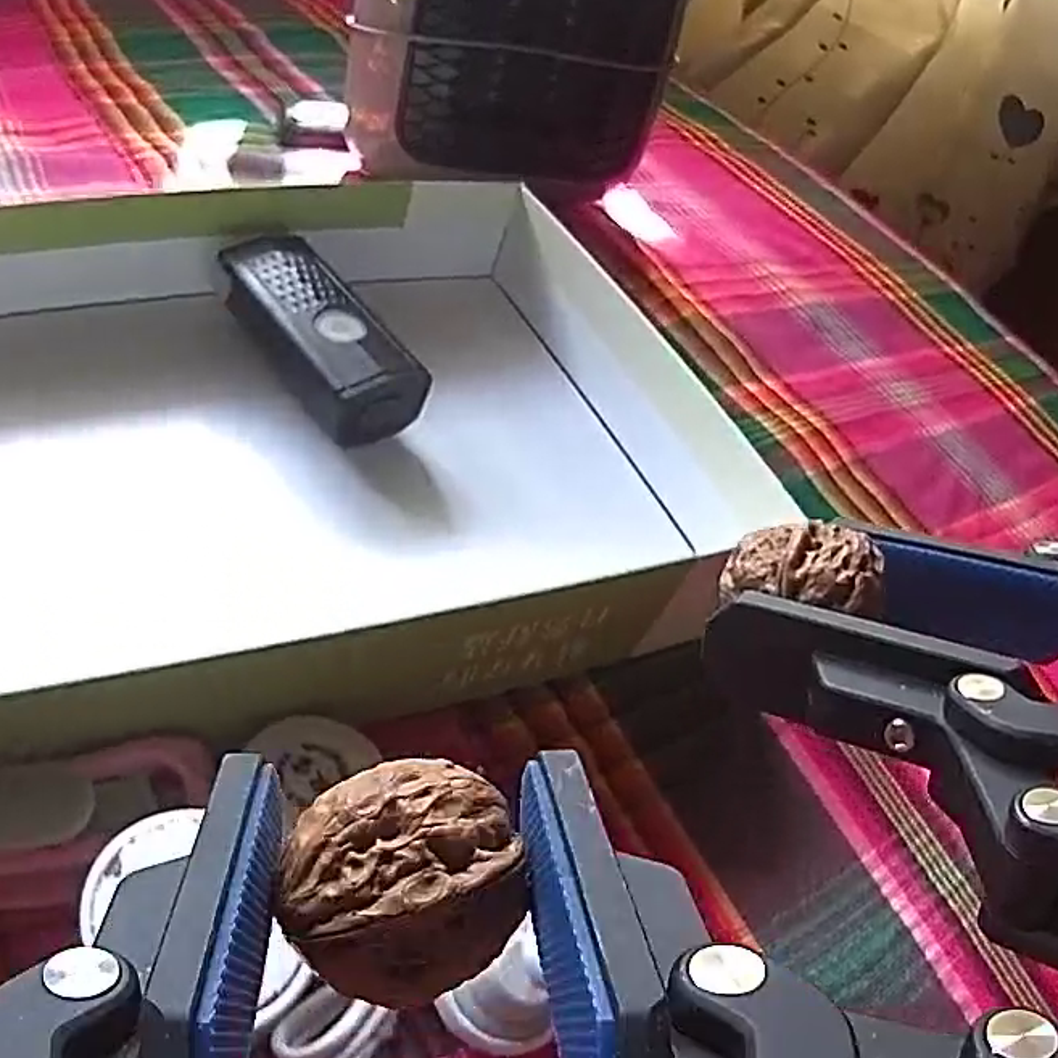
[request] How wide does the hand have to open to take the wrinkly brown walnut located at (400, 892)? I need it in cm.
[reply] Around 2.8cm
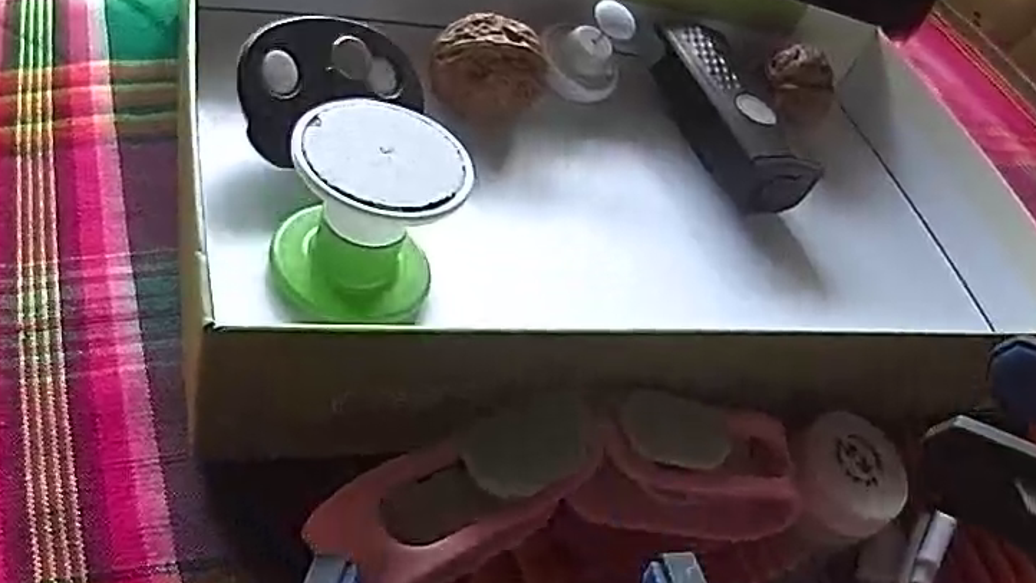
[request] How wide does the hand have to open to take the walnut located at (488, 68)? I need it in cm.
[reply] Around 2.9cm
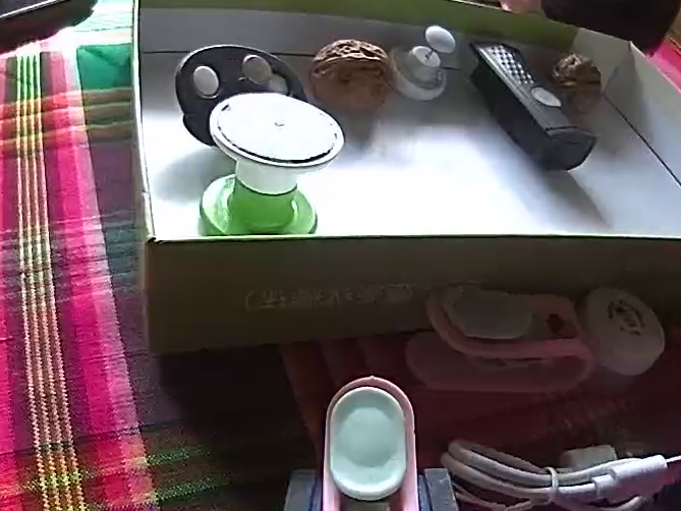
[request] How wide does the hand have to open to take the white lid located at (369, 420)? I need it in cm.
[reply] Around 1.5cm
